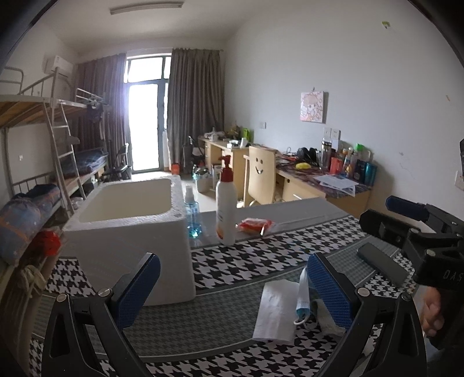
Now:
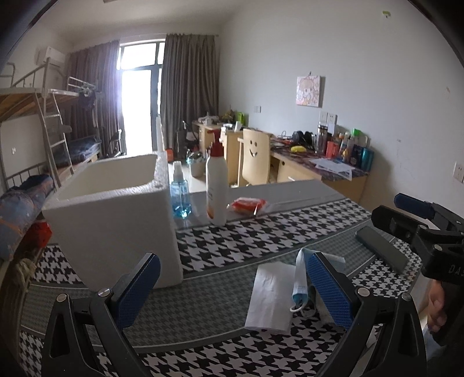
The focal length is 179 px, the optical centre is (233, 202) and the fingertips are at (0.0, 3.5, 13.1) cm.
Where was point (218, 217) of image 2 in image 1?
[227, 238]
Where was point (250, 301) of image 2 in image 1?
[257, 315]
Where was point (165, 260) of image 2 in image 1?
[181, 279]
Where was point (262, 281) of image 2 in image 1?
[268, 297]
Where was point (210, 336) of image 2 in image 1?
[221, 346]
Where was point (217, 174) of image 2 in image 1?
[227, 198]
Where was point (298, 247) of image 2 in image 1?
[302, 265]
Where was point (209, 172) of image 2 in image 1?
[219, 195]
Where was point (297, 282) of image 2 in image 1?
[300, 297]
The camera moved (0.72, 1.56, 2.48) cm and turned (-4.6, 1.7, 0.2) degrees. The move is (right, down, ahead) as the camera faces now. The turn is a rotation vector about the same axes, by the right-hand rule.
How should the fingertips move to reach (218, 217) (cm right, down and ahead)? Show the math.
Same point in image 1: (227, 238)
Lens distortion: small
Corrected for the turn = (227, 238) rotated by (4.6, -1.7, -0.2) degrees = (222, 223)
Shift in y = 223 − 217 = 6 px, too small to triangulate
Estimated depth ≈ 37.2 cm
Right of the camera ≈ -3.2 cm
Down from the camera ≈ 3.3 cm
From the fingertips = (right, down, depth) − fingertips = (-3.2, 3.3, 37.2) − (0.0, 3.5, 13.1) = (-3.2, -0.2, 24.1) cm
Between the fingers? no
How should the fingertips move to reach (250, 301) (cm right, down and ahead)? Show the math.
Same point in image 1: (257, 315)
Lens distortion: too large to triangulate
Estimated depth ≈ 23.0 cm
Right of the camera ≈ 2.4 cm
Down from the camera ≈ 14.4 cm
From the fingertips = (right, down, depth) − fingertips = (2.4, 14.4, 23.0) − (0.0, 3.5, 13.1) = (2.4, 10.9, 9.9) cm
Between the fingers? no
